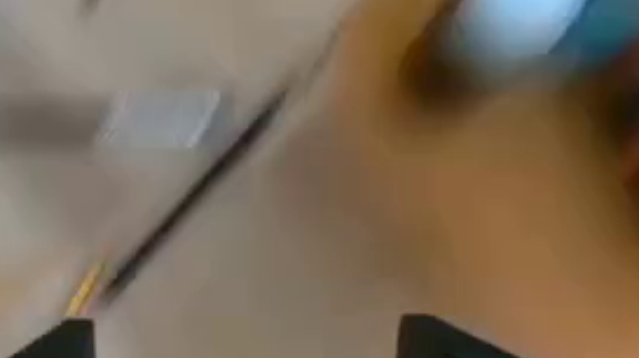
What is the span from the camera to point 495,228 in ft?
0.989

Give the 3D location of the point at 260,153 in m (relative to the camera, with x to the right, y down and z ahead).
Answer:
(-0.023, -0.010, 0.294)

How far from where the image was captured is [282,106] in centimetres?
29.8

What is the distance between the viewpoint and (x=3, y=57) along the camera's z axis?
0.286 m

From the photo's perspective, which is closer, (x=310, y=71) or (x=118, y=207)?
(x=118, y=207)

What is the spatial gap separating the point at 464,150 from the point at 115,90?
0.447ft

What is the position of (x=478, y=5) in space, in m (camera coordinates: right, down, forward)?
(0.039, -0.044, 0.206)

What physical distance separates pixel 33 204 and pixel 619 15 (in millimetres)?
206

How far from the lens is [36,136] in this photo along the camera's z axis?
0.282m

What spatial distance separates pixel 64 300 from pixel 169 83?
3.66 inches

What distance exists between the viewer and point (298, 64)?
11.89 inches

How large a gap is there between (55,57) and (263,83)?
8.2 centimetres

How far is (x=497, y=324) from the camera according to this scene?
11.61 inches

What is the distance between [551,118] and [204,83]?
0.439 feet

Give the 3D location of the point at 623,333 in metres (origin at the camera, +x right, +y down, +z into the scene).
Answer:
(0.111, 0.058, 0.301)

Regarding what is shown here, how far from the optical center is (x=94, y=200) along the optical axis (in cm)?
28.1

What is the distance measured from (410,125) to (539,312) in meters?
0.085

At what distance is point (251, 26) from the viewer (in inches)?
11.89

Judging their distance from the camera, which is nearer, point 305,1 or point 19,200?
point 19,200

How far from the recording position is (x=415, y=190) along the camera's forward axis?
0.300m

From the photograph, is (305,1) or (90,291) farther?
(305,1)
